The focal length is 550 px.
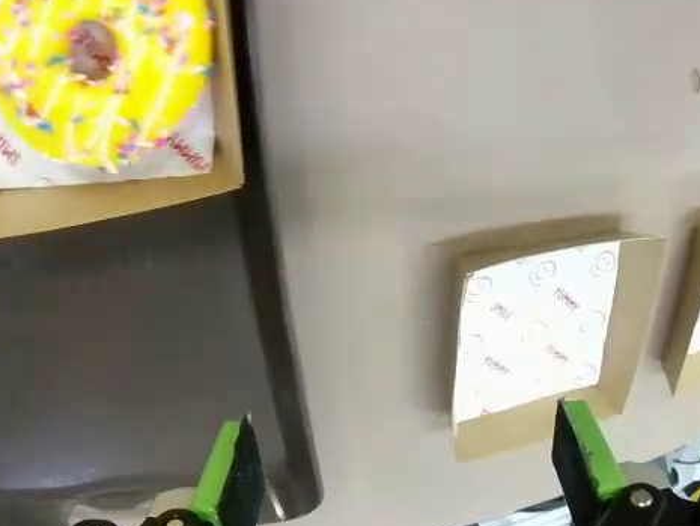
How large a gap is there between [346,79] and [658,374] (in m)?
0.333

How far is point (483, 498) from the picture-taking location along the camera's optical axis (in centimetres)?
40.1

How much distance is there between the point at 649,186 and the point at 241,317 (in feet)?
0.818

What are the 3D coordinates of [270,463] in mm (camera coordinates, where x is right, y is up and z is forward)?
(-53, -129, 334)

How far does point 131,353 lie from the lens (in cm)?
27.6

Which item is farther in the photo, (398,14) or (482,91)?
(482,91)

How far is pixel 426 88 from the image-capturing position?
24.5 centimetres

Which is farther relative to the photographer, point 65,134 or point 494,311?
point 494,311

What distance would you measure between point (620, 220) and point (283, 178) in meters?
0.202

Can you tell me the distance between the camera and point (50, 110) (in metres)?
0.179

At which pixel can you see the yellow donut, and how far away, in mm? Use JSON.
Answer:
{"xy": [95, 50], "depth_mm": 175}

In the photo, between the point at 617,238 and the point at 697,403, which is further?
the point at 697,403

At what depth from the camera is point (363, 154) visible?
255mm

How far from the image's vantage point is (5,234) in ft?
0.648

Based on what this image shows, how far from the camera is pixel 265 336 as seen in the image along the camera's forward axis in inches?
11.27

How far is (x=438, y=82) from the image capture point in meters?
0.244

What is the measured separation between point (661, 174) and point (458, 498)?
281 mm

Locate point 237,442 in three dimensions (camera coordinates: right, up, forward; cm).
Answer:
(-2.8, -4.4, 12.8)
